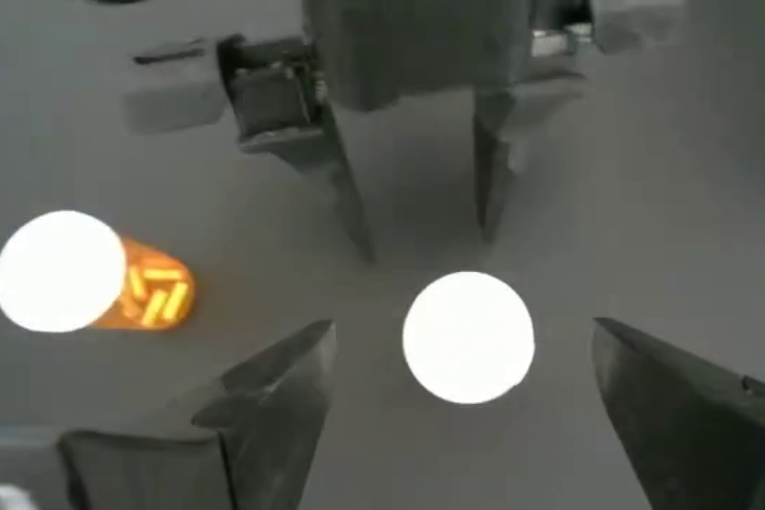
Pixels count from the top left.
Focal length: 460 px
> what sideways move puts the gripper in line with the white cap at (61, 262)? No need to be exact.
left by 148 mm
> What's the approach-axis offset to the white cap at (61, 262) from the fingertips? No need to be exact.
66 mm
